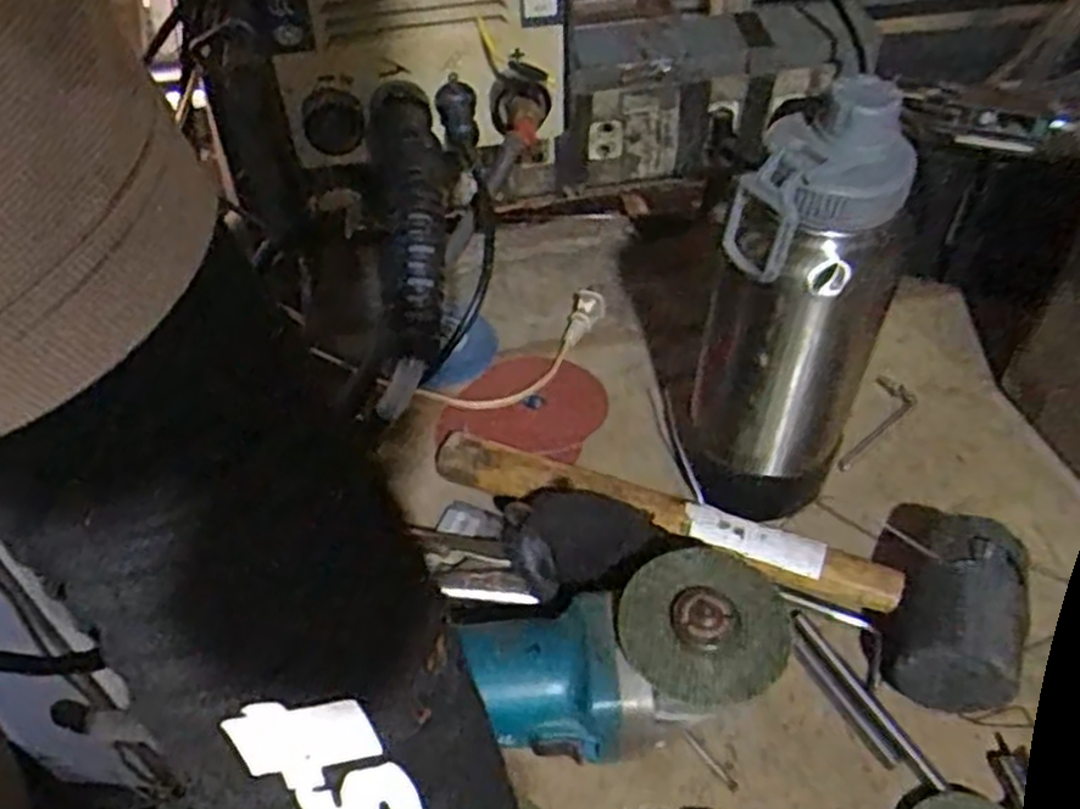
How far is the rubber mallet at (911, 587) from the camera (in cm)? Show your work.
Opposite edges: (435, 468), (1027, 579)
True span ≈ 34.8 cm
Span in the image = √((1027 − 435)² + (579 − 468)²) = 602 px
Focal length ≈ 890 px
Distance = focal length × true span / span in the image = 890 × 34.8 / 602 = 51.4 cm
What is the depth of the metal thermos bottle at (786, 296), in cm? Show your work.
Opposite edges: (848, 77), (759, 520)
True span ≈ 23.5 cm
Span in the image = √((848 − 759)² + (520 − 77)²) = 452 px
Distance = focal length × true span / span in the image = 890 × 23.5 / 452 = 46.3 cm
